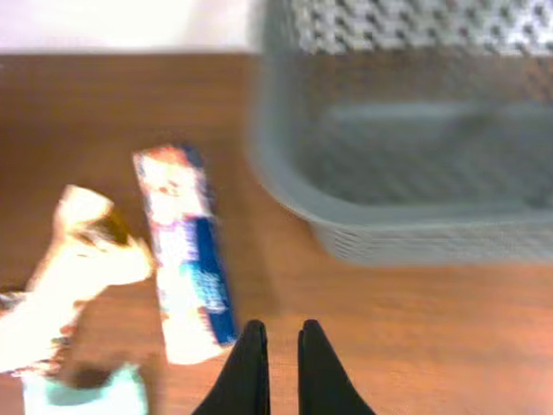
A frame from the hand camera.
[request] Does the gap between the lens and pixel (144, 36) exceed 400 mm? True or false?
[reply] True
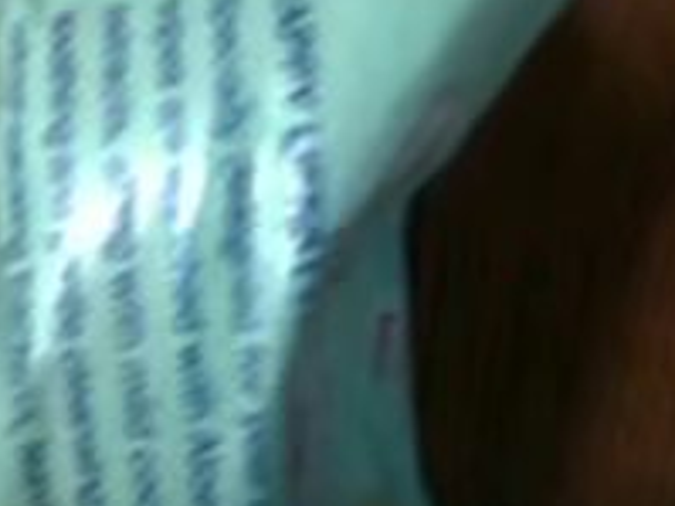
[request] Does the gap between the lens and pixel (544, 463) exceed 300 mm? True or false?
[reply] False
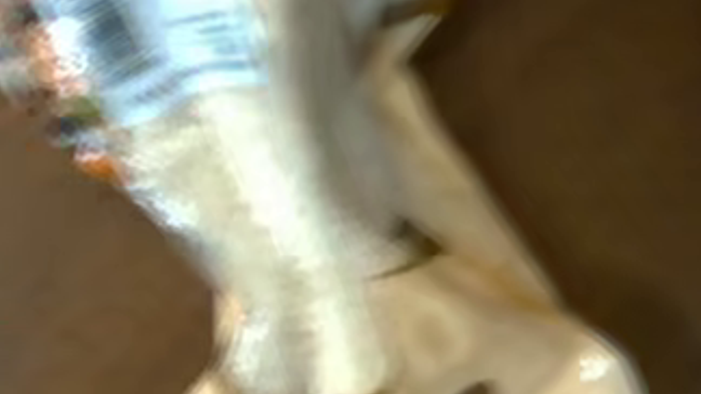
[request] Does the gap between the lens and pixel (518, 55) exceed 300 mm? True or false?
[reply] False
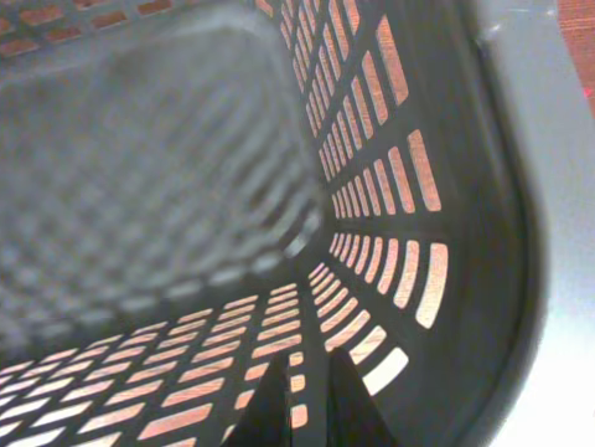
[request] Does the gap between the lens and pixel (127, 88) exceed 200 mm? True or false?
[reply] True
